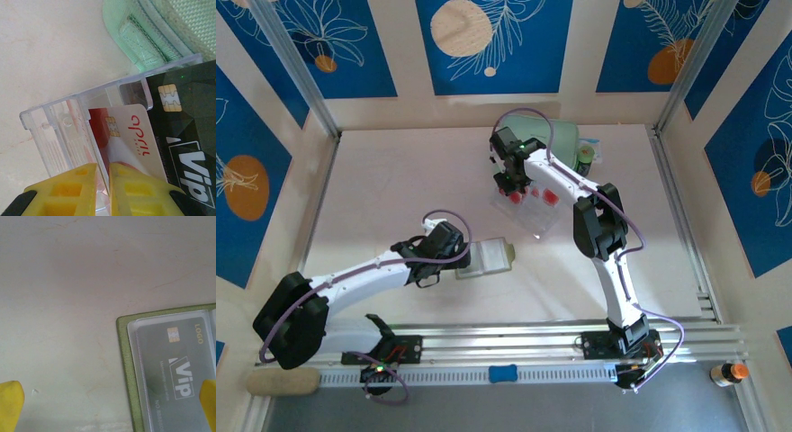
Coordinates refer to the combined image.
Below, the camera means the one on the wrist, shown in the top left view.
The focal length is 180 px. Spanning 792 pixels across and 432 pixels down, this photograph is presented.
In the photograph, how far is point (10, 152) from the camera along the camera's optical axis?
0.516 ft

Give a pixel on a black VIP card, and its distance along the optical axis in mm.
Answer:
(200, 126), 63 mm

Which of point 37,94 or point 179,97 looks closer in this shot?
point 179,97

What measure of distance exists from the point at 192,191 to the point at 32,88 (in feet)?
0.453

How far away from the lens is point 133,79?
0.080 meters

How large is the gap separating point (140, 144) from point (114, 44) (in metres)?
0.105

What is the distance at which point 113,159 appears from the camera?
0.104m

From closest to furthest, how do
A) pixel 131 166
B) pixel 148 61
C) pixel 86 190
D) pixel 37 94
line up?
pixel 86 190 → pixel 131 166 → pixel 148 61 → pixel 37 94

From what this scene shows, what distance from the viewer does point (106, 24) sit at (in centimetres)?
14.6

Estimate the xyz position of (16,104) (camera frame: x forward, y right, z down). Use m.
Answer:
(0.152, -0.081, -0.003)

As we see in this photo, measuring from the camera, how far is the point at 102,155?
0.111 metres

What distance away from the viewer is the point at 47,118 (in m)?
0.153

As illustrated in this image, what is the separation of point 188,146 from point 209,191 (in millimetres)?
19

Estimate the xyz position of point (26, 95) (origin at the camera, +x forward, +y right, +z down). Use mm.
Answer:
(152, -72, -11)

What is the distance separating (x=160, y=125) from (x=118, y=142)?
27 mm

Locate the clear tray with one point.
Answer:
[54, 130]

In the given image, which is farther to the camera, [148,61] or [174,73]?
[148,61]

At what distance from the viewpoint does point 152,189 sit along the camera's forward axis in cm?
6.8

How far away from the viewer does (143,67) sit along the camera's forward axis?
13.9 cm
